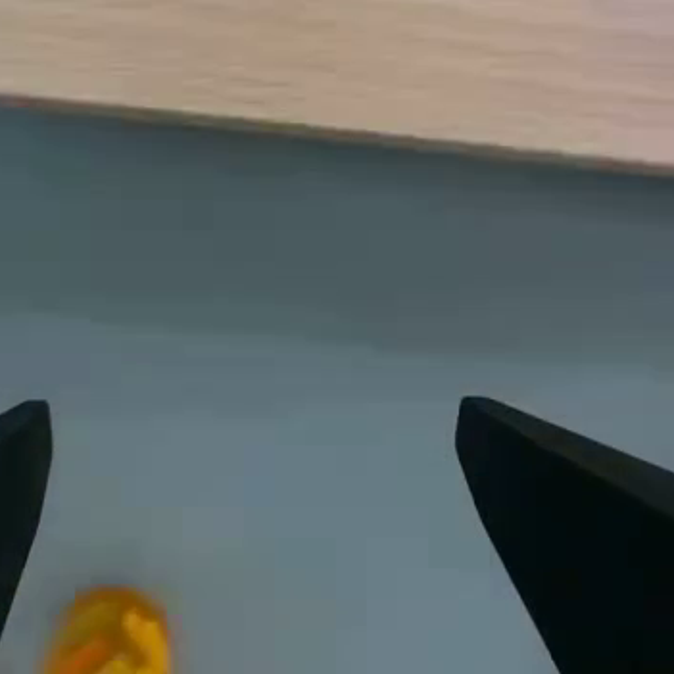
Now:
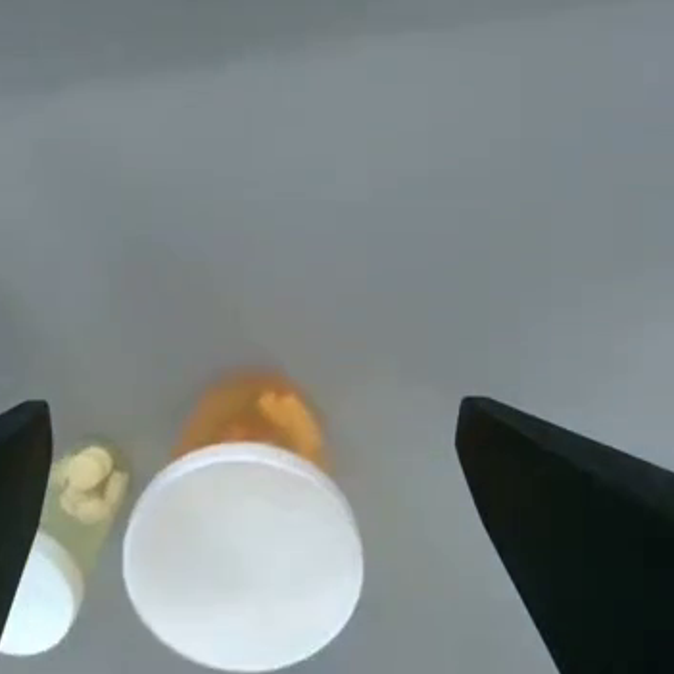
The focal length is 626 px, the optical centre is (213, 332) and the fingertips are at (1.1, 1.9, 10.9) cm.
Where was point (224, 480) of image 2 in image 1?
out of view
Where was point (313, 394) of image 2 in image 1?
[173, 619]
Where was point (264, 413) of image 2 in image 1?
[129, 636]
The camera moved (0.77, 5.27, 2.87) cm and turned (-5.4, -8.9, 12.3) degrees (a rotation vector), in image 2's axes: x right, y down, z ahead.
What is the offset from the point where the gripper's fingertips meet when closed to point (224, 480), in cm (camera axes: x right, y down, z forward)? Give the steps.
In image 1: out of view, so can't triangulate
Depth by eye ≈ 10.9 cm
Right of the camera = (x - centre x) × depth / focal length = (224 - 213) × 10.9 / 626 = 0.2 cm
Down from the camera = (y - centre y) × depth / focal length = (480 - 332) × 10.9 / 626 = 2.6 cm
Offset = (right, down, depth) - fingertips = (0.2, 2.6, 10.9) - (1.1, 1.9, 10.9) = (-0.9, 0.7, 0.0) cm
Between the fingers? yes
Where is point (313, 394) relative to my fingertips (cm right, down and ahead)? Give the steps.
In image 1: (173, 619)
Lens distortion: small
With the camera's turn undone = (173, 619) rotated by (5.4, 8.9, -12.3) degrees = (324, 545)
Parallax in y = 545 - 394 = 151 px
Pixels from centre = 545 - 332 = 213 px
Depth = (focal length × move down - pixels from centre × move ahead) / parallax = (626 × 5.27 - 213 × 2.87) / 151 = (3299.02 - 611.31) / 151 = 2687.71 / 151 = 17.8 cm
Right of the camera = (x - centre x) × depth / focal length = (313 - 213) × 17.8 / 626 = 2.8 cm
Down from the camera = (y - centre y) × depth / focal length = (394 - 332) × 17.8 / 626 = 1.8 cm
Offset = (right, down, depth) - fingertips = (2.8, 1.8, 17.8) - (1.1, 1.9, 10.9) = (1.7, -0.1, 6.9) cm
Between the fingers? no
